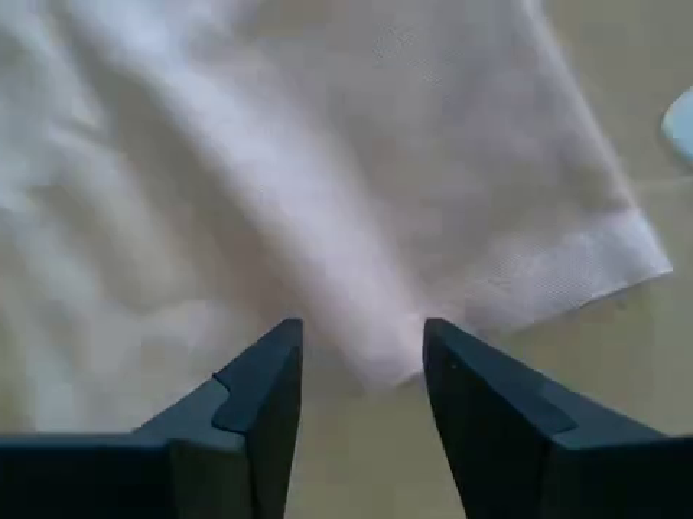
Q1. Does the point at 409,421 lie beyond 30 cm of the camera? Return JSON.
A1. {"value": false}

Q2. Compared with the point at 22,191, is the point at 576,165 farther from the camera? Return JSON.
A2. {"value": false}

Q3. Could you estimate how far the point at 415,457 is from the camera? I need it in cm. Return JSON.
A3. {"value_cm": 13.8}

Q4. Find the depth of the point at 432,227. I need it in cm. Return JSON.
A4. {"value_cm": 12.7}

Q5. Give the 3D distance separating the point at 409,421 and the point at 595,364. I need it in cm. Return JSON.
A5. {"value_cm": 5.2}

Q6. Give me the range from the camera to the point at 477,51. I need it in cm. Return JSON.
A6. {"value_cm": 11.7}

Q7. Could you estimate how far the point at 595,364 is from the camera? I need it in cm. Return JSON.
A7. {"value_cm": 11.6}

